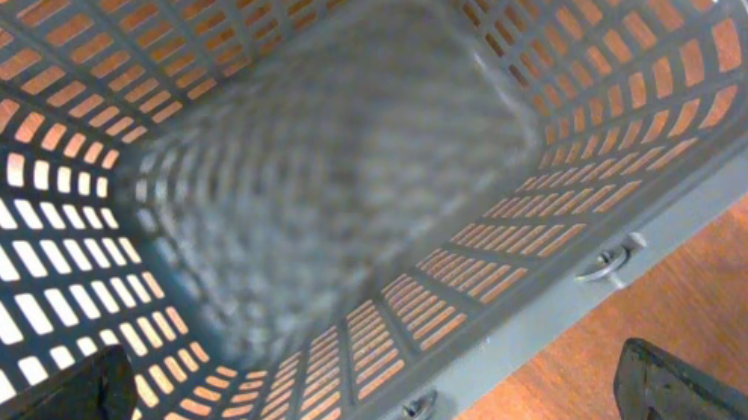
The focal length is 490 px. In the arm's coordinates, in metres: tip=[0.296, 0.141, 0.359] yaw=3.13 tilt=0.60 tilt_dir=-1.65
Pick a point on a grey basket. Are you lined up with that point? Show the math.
Grey basket: at (652, 43)
Going straight down, the gripper lands at: (358, 289)
Error right in the picture ≈ 0.178 m
Error up in the picture ≈ 0.160 m
Picture right, in the arm's axes = (cos(yaw), sin(yaw)) = (cos(3.13), sin(3.13)) = (-1.000, 0.012)
Picture up, in the arm's axes = (-sin(yaw), cos(yaw)) = (-0.012, -1.000)
Move = error right × picture right + error up × picture up = 0.178 × (-1.000, 0.012) + 0.160 × (-0.012, -1.000) = (-0.180, -0.158) m
Goal = tip + move = (0.296, 0.141) + (-0.180, -0.158) = (0.116, -0.017) m
Distance to move = √((-0.180)² + (-0.158)²) = 0.240 m
Lined up (within 0.02 m)? 0.240 ≥ 0.02, so no
